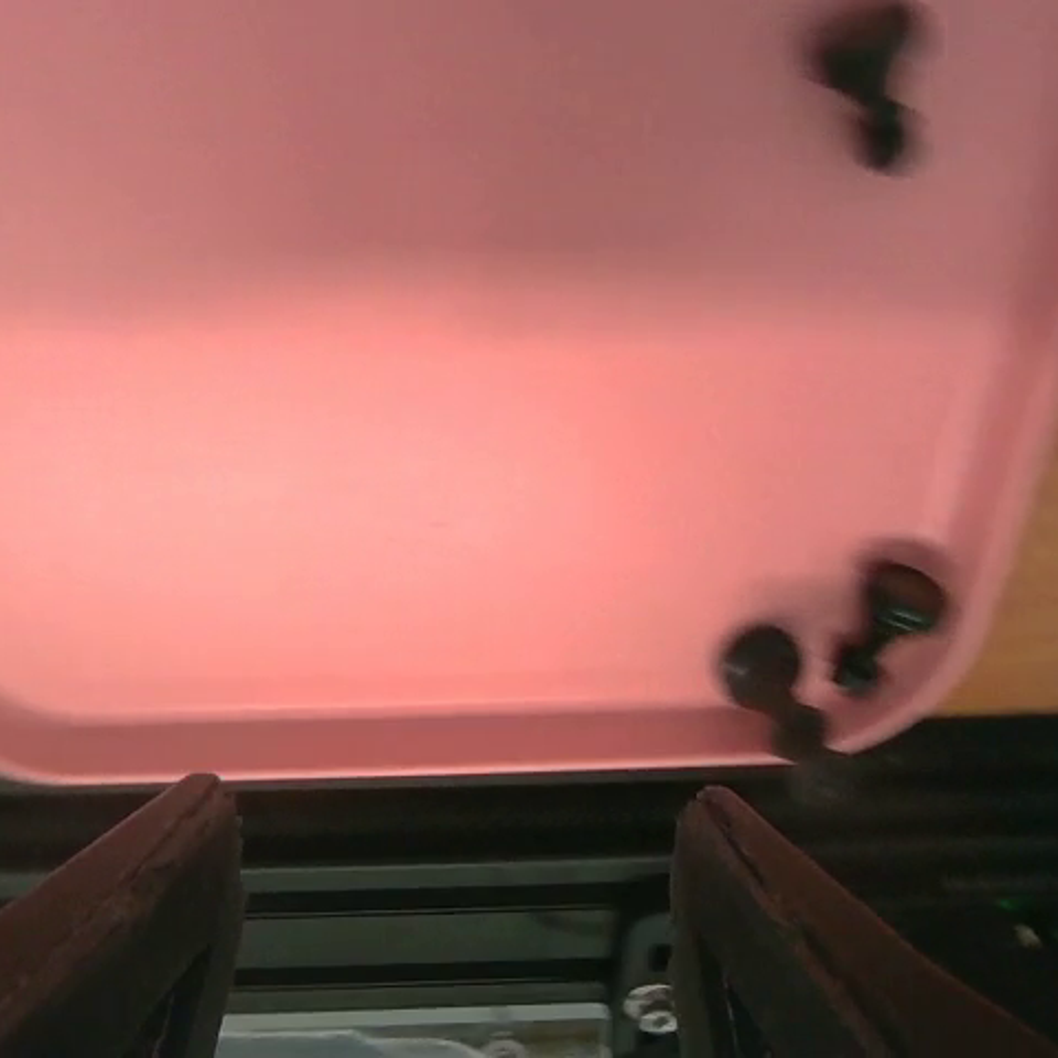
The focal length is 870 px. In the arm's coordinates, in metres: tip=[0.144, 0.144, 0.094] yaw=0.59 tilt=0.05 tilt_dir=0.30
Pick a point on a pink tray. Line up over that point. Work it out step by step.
Pink tray: at (281, 386)
Where the gripper would land: (449, 512)
Offset right in the picture ≈ -0.030 m
Offset up in the picture ≈ 0.026 m
Picture right, in the arm's axes = (cos(yaw), sin(yaw)) = (cos(0.59), sin(0.59)) = (0.831, 0.556)
Picture up, in the arm's axes = (-sin(yaw), cos(yaw)) = (-0.556, 0.831)
Move = offset right · picture right + offset up · picture up = -0.030 · (0.831, 0.556) + 0.026 · (-0.556, 0.831) = (-0.039, 0.005) m
Target = tip + move = (0.144, 0.144) + (-0.039, 0.005) = (0.105, 0.149) m
Distance to move = √((-0.039)² + 0.005²) = 0.039 m
Lined up before the move (within 0.02 m)? 0.039 ≥ 0.02, so no
